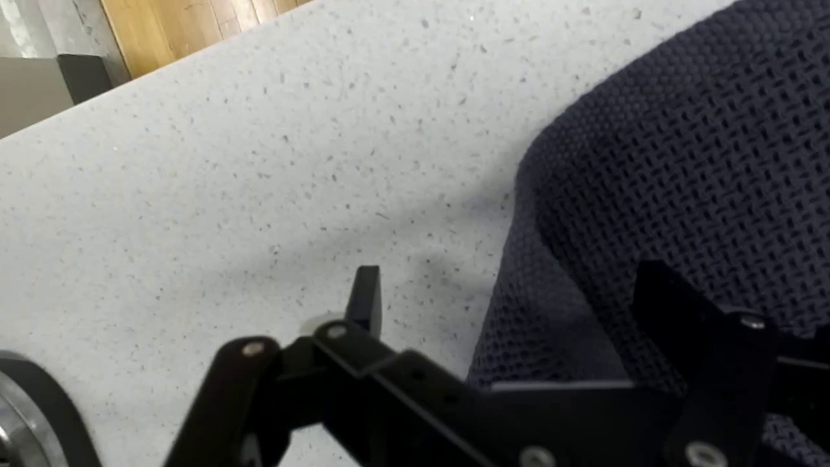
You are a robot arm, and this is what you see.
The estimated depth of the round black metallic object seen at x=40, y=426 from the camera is 11.9 in.
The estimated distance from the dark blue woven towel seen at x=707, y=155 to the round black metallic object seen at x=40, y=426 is 15.6 in.
